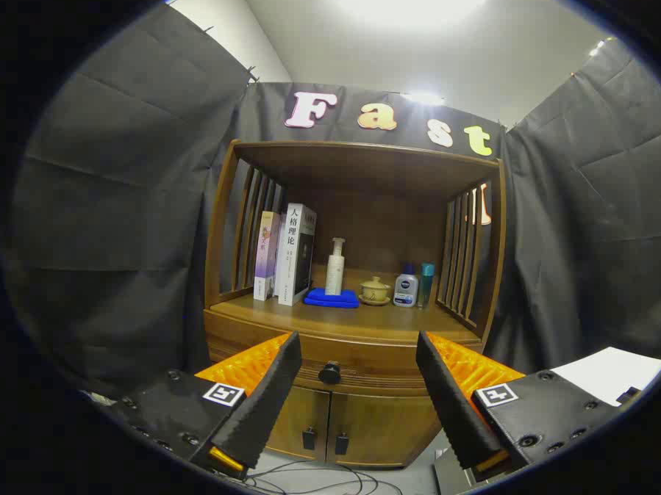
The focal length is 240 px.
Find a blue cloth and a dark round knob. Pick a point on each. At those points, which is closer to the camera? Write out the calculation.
Blue cloth: pixel (318, 299), depth ≈ 55.8 cm
Dark round knob: pixel (331, 371), depth ≈ 31.7 cm
Depths: 31.7 < 55.8
Closer to the camera: dark round knob
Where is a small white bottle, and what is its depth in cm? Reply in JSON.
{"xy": [406, 283], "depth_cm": 63.0}
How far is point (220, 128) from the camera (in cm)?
95.3
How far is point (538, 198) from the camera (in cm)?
106.5
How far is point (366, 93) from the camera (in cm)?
126.0
